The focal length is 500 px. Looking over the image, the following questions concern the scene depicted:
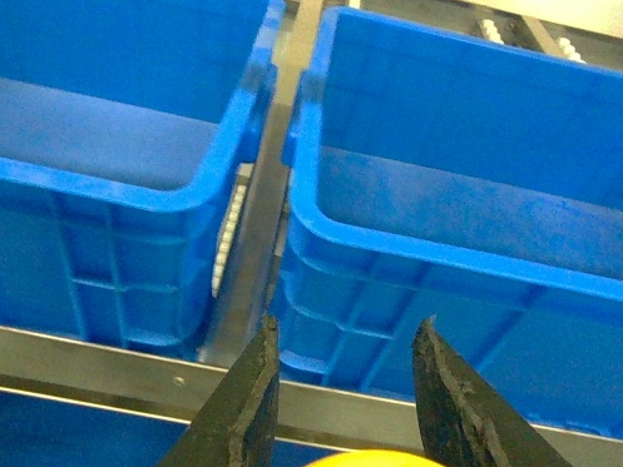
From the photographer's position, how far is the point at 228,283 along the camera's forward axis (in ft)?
1.301

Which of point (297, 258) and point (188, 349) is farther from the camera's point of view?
point (188, 349)

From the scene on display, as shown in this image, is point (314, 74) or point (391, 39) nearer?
point (314, 74)

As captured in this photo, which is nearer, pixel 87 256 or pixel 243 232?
pixel 87 256

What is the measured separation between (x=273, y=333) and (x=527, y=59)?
0.488m

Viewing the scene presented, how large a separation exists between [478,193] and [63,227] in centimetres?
44.7

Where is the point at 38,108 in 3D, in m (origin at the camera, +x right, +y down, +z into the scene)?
(-0.288, -0.132, 0.525)

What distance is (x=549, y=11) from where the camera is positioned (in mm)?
1032

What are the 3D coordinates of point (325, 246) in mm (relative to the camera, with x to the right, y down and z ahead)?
(7, 7, 259)

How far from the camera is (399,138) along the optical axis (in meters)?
0.561

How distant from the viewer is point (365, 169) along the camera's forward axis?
56.1cm

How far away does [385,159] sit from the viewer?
580 millimetres

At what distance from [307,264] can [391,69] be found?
1.013 feet

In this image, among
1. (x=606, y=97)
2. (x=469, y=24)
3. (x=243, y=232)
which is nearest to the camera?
(x=243, y=232)

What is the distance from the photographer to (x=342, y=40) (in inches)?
19.21

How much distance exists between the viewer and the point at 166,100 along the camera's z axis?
547mm

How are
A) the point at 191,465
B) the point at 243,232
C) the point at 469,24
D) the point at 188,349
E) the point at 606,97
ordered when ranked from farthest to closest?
the point at 469,24 > the point at 606,97 > the point at 243,232 > the point at 188,349 > the point at 191,465

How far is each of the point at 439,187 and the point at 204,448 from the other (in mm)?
531

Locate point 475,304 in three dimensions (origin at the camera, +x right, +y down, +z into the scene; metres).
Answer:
(0.089, 0.040, 0.280)

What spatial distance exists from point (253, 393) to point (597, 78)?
54.0cm

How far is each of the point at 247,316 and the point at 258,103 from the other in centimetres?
15.5

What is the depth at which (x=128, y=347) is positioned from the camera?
1.100 feet

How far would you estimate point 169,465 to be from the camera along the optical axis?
0.065 m
